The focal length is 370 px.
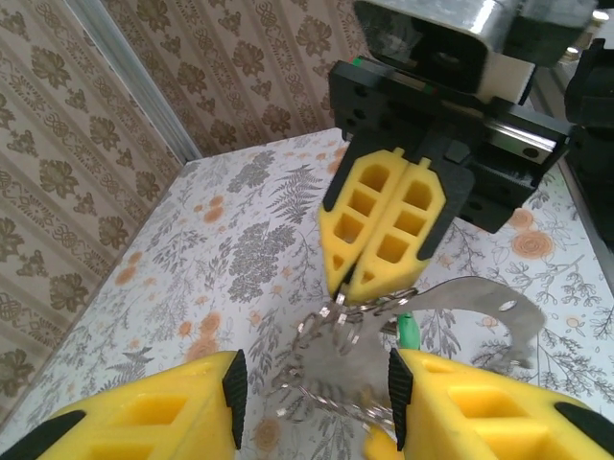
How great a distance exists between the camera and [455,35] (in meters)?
0.109

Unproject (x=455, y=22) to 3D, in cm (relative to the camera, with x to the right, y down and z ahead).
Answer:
(3.8, -5.5, 9.7)

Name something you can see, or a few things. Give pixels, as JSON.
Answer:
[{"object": "flat silver tag", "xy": [480, 305]}, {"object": "keyring", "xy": [338, 335]}]

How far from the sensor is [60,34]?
66.9 cm

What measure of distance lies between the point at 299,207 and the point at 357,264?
447 mm

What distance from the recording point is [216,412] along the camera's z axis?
0.069 metres

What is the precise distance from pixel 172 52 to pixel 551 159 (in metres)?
0.785

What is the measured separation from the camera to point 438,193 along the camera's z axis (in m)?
0.144

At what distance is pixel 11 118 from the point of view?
57.8cm

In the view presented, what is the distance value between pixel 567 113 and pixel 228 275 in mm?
451

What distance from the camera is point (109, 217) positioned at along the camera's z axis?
71.9 cm

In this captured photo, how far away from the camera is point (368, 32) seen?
0.126 meters

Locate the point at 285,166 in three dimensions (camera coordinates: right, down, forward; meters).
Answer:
(-0.047, -0.121, 0.703)

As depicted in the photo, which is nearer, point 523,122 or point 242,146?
point 523,122

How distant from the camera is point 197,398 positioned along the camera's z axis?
0.226ft

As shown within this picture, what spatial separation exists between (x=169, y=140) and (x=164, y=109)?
0.072 m

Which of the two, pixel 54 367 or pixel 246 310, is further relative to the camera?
pixel 54 367

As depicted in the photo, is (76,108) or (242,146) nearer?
(76,108)
